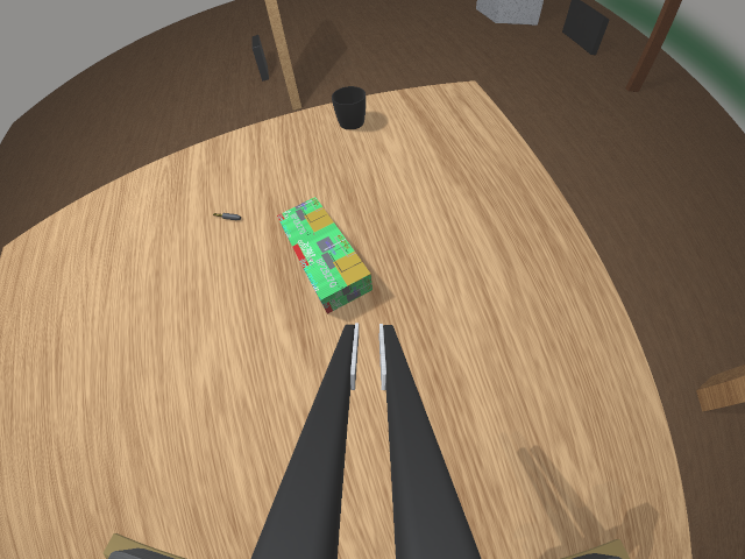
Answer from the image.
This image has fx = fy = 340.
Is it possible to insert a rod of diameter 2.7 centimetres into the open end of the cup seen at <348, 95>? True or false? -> true
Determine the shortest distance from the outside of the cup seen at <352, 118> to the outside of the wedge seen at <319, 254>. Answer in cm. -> 14.1
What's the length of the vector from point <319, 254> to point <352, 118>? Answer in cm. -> 24.1
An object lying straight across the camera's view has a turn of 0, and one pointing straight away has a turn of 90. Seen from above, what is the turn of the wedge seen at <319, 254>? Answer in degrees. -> 61
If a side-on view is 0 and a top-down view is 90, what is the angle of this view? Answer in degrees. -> 65
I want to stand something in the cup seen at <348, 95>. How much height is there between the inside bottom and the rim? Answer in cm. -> 4.9
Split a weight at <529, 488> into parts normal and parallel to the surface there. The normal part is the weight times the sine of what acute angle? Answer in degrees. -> 90
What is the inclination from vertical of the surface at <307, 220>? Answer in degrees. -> 75
